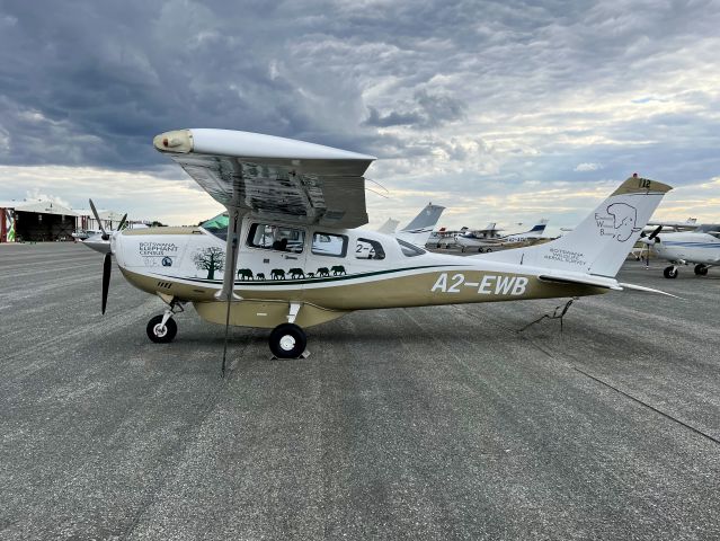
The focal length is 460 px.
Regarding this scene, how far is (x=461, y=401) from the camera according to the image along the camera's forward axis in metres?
4.84

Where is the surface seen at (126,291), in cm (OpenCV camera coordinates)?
(-715, 64, 1410)

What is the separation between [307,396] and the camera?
4969 mm

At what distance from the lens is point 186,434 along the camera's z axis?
3924 mm

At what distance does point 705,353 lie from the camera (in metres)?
7.41

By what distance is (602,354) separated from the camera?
286 inches

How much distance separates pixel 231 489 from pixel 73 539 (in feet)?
2.94

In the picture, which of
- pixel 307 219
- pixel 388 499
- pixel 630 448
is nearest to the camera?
pixel 388 499

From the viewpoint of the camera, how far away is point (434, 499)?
9.78ft

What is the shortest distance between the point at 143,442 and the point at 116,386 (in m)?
1.73

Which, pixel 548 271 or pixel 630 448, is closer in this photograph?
pixel 630 448

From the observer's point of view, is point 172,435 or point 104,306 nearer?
point 172,435

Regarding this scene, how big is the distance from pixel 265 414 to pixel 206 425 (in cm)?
55

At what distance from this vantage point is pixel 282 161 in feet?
14.0

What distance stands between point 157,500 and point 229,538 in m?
0.66

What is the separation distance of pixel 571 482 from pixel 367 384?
2.55 m

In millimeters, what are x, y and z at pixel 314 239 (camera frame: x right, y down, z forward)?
(-727, -500, 7426)

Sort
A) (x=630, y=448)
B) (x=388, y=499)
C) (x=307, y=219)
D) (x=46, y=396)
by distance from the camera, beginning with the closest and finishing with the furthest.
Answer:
(x=388, y=499)
(x=630, y=448)
(x=46, y=396)
(x=307, y=219)

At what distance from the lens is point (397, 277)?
7.65 meters

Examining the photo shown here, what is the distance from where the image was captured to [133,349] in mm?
6848

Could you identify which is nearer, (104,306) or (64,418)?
(64,418)

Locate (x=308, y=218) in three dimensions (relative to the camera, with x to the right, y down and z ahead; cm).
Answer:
(-80, -81, 712)

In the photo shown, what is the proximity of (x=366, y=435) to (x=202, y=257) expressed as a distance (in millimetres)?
4406
